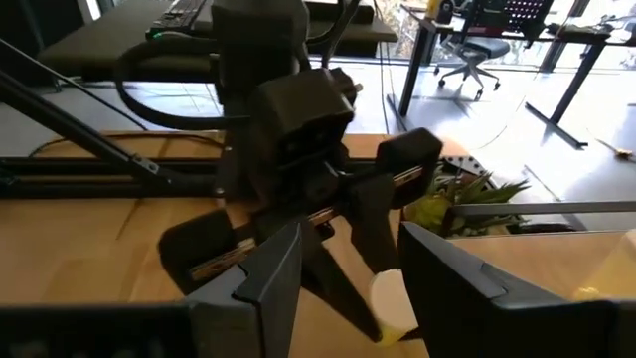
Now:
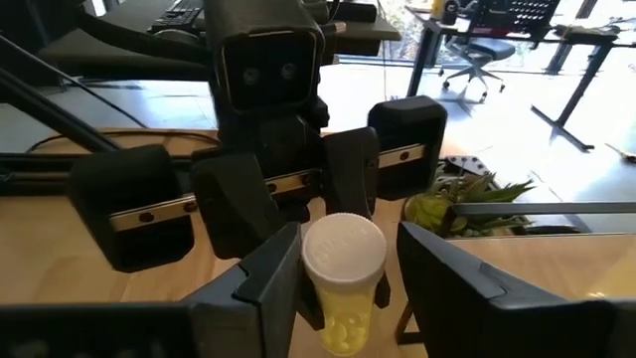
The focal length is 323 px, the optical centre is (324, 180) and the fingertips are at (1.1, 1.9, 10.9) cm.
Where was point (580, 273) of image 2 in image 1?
[574, 269]
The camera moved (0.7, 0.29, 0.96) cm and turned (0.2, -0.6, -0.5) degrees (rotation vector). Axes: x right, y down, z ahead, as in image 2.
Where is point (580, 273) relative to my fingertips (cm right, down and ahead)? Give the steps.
Match in image 1: (574, 269)
Lens distortion: small
Without the rotation = (574, 269) rotated by (-0.2, 0.6, 0.5) degrees = (579, 273)
Shift in x = 579 - 580 = -1 px, too small to triangulate
Depth ≈ 21.8 cm
Right of the camera ≈ 17.5 cm
Down from the camera ≈ 6.4 cm
Offset = (right, down, depth) - fingertips = (17.5, 6.4, 21.8) - (1.1, 1.9, 10.9) = (16.4, 4.5, 10.9) cm
Between the fingers? no
